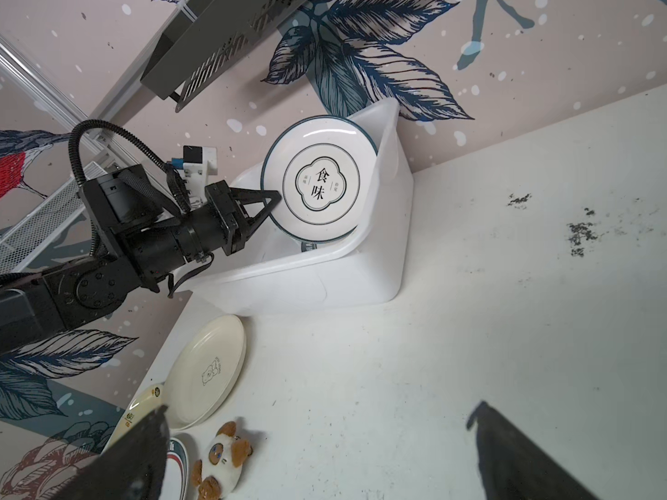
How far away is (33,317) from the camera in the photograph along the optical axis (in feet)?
0.923

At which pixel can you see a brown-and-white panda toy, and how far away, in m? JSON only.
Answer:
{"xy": [220, 462], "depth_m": 0.384}

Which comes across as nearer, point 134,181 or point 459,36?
point 134,181

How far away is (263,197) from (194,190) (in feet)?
0.304

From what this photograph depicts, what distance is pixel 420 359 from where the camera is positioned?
36.7cm

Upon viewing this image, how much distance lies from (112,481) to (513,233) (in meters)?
0.440

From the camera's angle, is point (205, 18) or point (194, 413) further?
point (194, 413)

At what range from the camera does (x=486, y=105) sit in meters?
0.506

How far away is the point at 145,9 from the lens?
1.719 ft

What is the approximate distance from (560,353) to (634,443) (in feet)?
0.245

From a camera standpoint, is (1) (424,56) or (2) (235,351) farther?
(2) (235,351)

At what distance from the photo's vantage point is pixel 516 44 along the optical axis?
0.442 metres

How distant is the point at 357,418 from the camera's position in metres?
0.363

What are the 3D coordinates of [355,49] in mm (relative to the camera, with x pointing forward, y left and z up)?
(498, -36, 304)

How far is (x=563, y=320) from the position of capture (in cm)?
31.2

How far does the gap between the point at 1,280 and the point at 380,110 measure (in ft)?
1.718

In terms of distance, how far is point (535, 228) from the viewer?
1.277 feet

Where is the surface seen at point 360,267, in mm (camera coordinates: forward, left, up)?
(375, -33, -19)

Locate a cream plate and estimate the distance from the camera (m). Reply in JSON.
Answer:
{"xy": [209, 376], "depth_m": 0.559}
